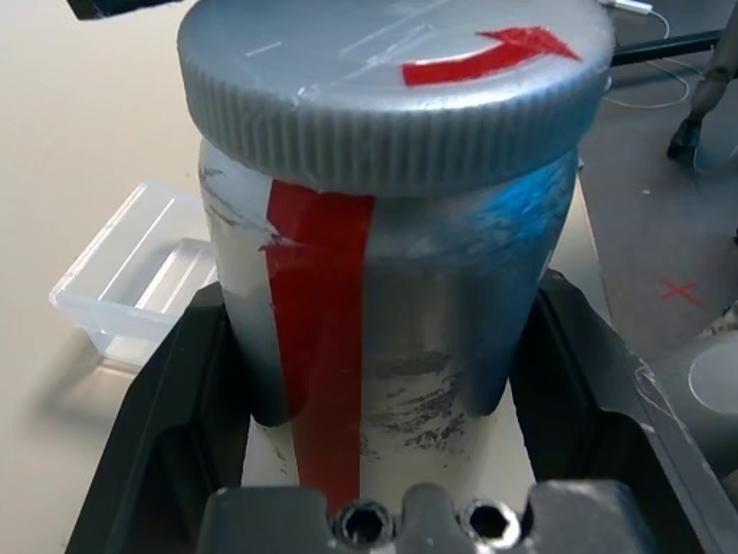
How far is point <543, 433> from point <312, 212> in centimeters? It comes to 6.2 cm.
Relative to the camera, is point <160, 369> nearer than point <361, 76>? No
distance the silver-grey bottle @ <363, 347> and point <669, 458>
Give it in centimeters. They're about 4.5 cm apart.
